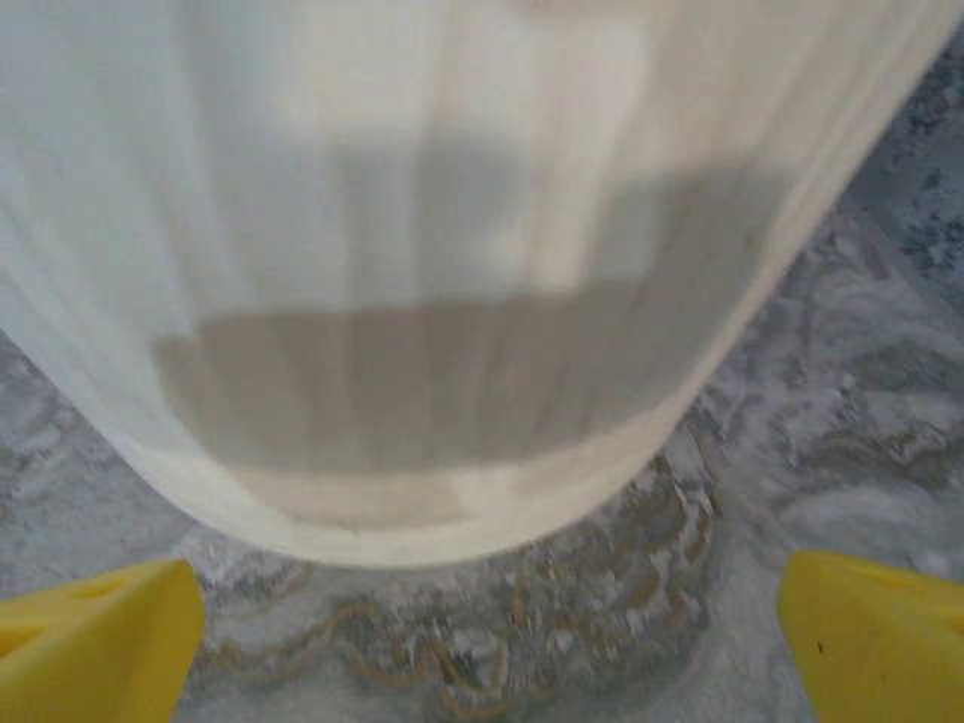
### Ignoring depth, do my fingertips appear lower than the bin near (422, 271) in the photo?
yes

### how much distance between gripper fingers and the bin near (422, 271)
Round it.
2 in

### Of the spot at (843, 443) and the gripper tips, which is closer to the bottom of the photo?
the gripper tips

